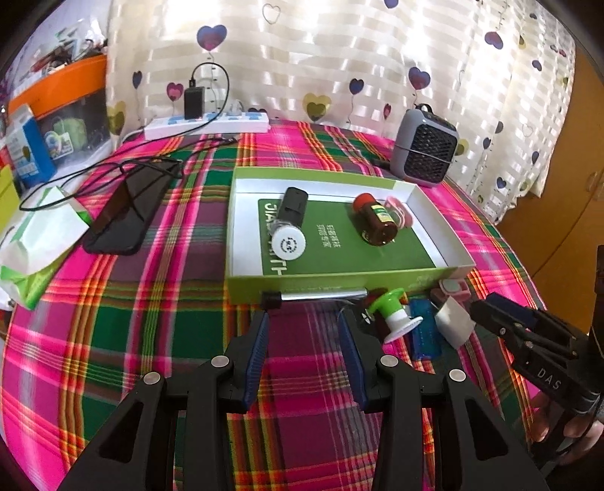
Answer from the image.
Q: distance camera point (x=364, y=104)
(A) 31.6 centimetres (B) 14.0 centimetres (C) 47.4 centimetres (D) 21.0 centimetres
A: (C) 47.4 centimetres
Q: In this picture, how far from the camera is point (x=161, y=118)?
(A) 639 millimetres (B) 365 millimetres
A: (B) 365 millimetres
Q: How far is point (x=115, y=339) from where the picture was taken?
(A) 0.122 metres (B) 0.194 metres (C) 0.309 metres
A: (A) 0.122 metres
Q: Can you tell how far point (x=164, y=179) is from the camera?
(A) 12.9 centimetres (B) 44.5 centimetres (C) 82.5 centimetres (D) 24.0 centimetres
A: (D) 24.0 centimetres
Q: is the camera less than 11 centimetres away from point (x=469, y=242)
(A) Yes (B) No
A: (B) No
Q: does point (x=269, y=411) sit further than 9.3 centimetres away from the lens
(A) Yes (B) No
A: (A) Yes
